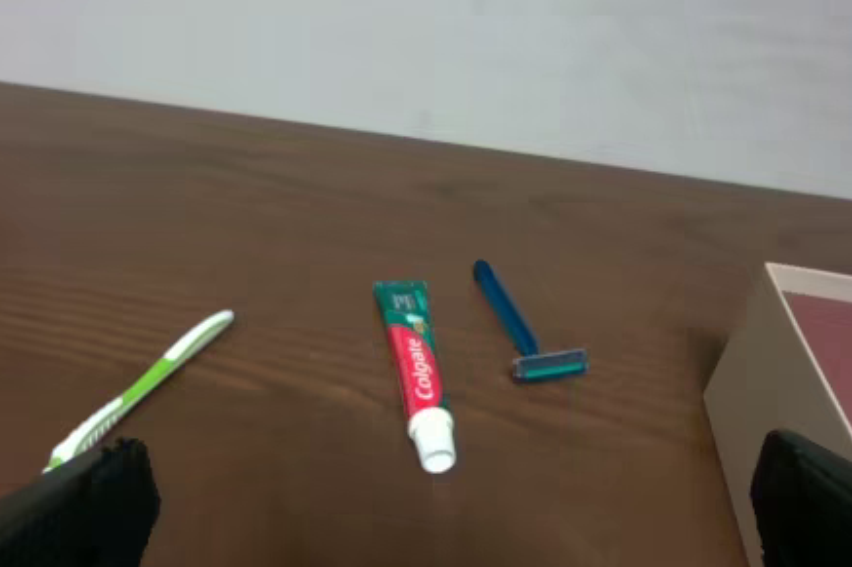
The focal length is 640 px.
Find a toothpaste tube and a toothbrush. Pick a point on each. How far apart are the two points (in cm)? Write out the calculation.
Toothpaste tube: pixel (398, 293), depth ≈ 39.5 cm
Toothbrush: pixel (108, 417), depth ≈ 29.5 cm
Offset in the image plane ≈ 14.0 cm
Depth offset = 39.5 - 29.5 = 10.0 cm
Total distance = sqrt(offset in the image plane^2 + depth offset^2) = sqrt(14.0^2 + 10.0^2) = 17.2 cm
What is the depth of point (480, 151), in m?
0.618
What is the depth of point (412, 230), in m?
0.477
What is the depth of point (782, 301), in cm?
27.6
